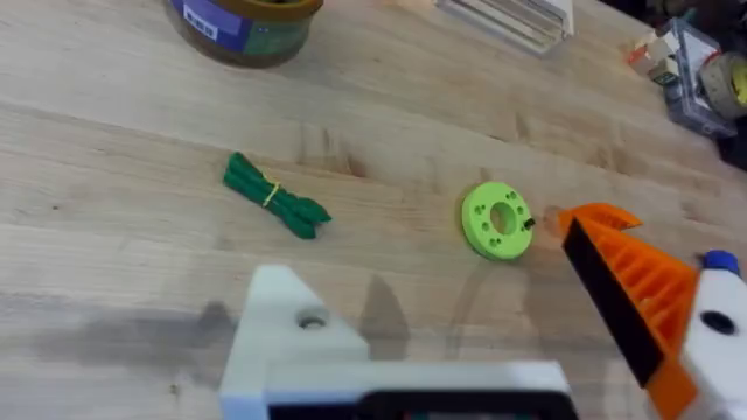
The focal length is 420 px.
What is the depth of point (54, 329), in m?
0.297
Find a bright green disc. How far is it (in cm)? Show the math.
Pixel: (494, 197)
Edges: (497, 182), (497, 258)
Size in the image = 258 − 182 = 76 px
Real size ≈ 8.7 cm
Depth = focal length × real size ÷ size in the image = 420 × 8.7 ÷ 76 = 48.1 cm
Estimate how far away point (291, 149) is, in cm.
40.8
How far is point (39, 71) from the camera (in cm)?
33.5
